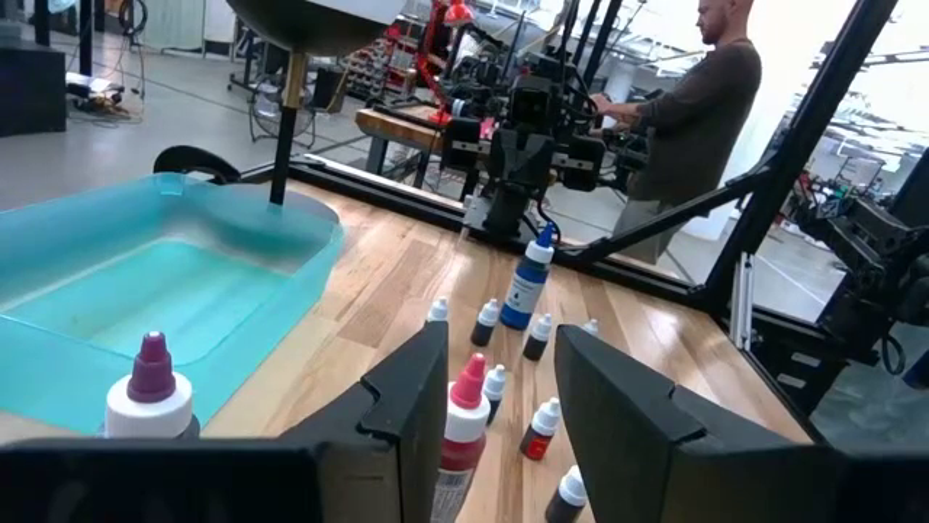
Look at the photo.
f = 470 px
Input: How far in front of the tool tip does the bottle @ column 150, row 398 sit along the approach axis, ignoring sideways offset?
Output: About 4.7 cm.
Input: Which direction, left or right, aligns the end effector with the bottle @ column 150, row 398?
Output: Left.
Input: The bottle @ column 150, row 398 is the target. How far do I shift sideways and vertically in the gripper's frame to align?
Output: 12.7 cm to the left; 4.9 cm down.
